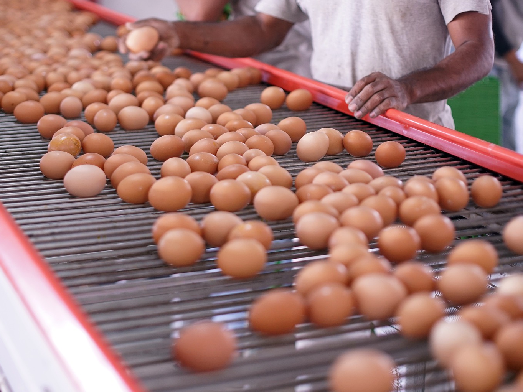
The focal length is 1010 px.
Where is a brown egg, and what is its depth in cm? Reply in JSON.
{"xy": [362, 376], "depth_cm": 83.1}
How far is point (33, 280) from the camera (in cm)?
85.5
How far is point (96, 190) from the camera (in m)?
1.067
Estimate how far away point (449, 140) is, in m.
1.147
